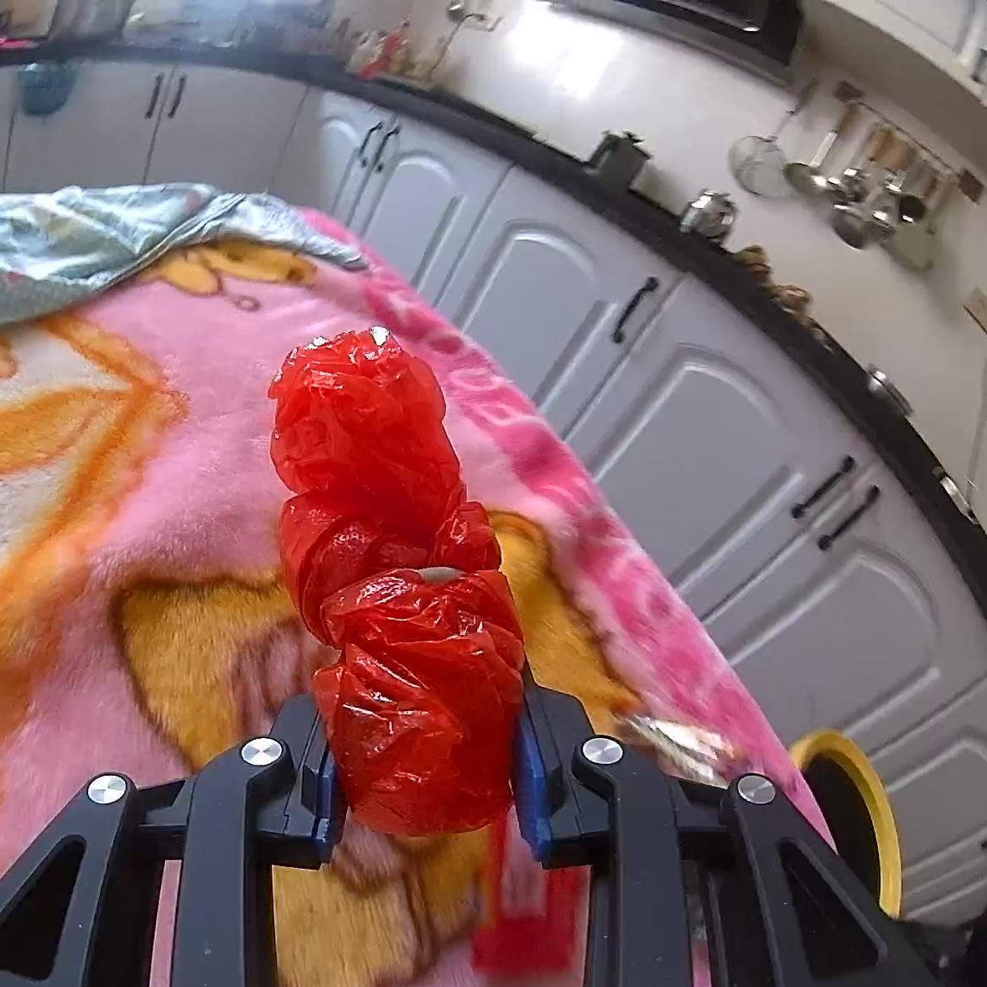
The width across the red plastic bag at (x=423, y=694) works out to 5 centimeters.
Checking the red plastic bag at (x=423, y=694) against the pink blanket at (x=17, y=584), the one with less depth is the red plastic bag.
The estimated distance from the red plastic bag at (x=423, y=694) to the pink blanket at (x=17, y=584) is 15 centimeters.
